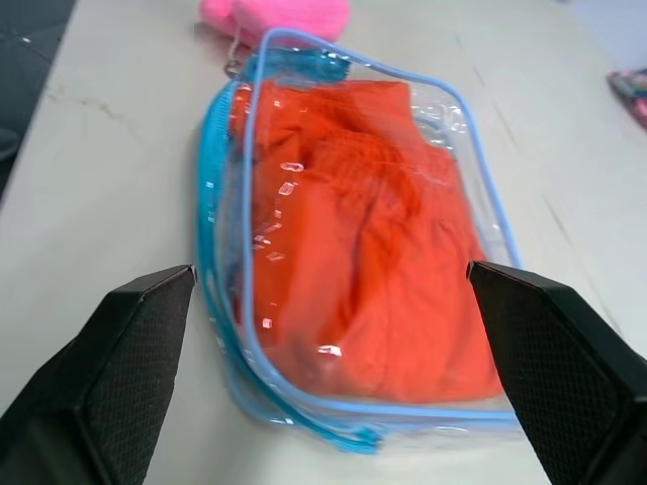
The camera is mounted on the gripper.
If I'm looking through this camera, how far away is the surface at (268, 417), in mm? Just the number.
173

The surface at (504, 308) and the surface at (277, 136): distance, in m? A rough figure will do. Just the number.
0.16

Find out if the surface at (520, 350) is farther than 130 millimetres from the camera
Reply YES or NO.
NO

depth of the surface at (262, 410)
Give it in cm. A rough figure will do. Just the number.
17

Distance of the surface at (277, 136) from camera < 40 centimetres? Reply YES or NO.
YES

